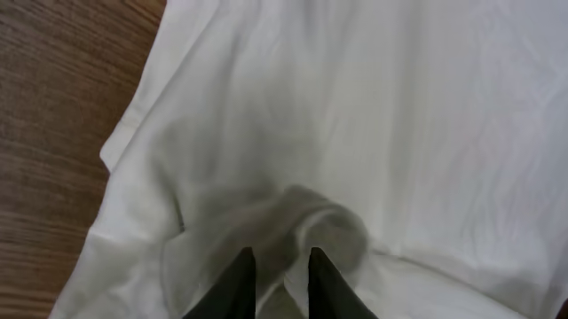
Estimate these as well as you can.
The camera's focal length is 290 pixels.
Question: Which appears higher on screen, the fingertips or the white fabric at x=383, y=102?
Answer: The white fabric at x=383, y=102.

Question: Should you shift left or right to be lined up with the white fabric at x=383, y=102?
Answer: Right.

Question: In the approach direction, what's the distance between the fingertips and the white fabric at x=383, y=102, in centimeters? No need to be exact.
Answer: 11 centimeters.

